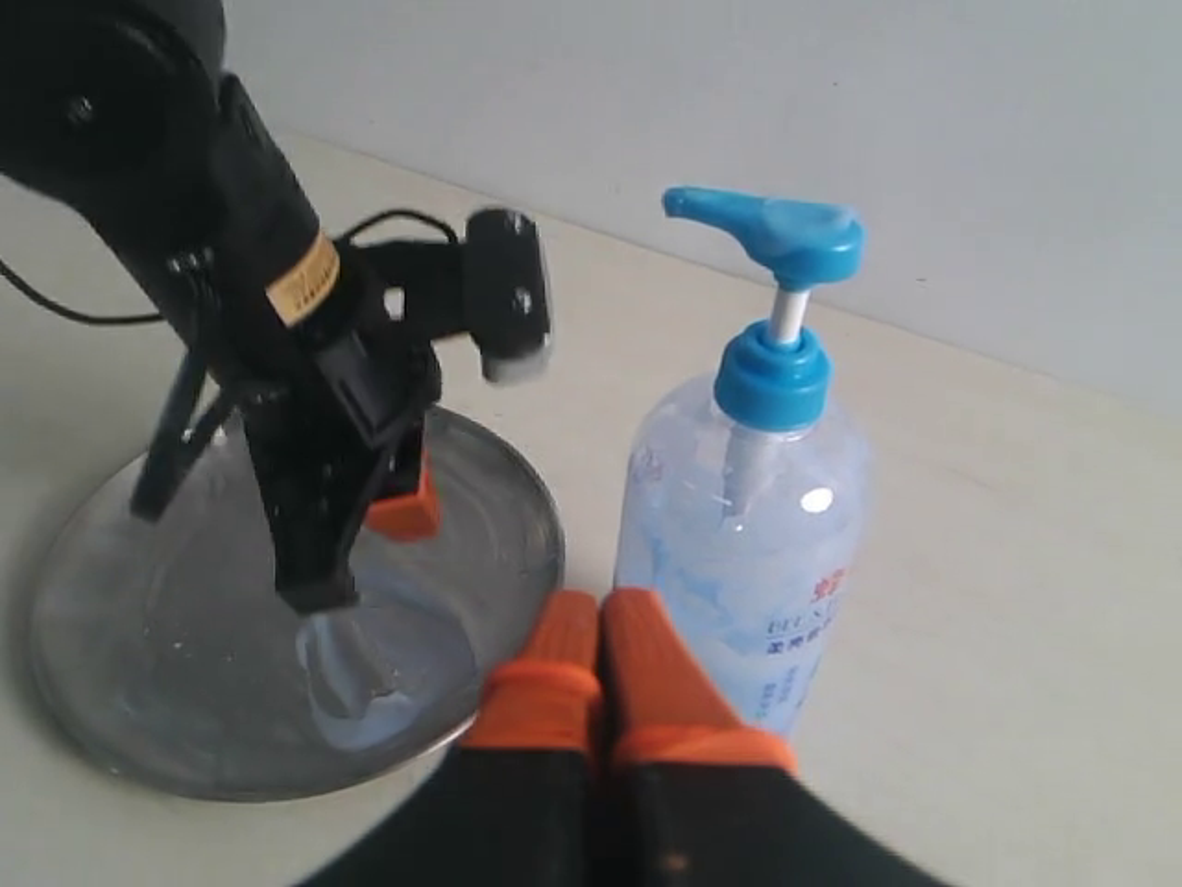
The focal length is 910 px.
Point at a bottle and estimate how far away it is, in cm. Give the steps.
Pixel: (748, 466)
Opposite edges: (635, 447), (867, 478)
Size in pixels = √((867 - 635)² + (478 - 447)²) = 234 px
True size ≈ 8.0 cm
Depth = focal length · true size / size in pixels = 910 · 8.0 / 234 = 31.1 cm
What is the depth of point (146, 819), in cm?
38.0
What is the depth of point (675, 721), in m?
0.08
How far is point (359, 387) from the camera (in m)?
0.32
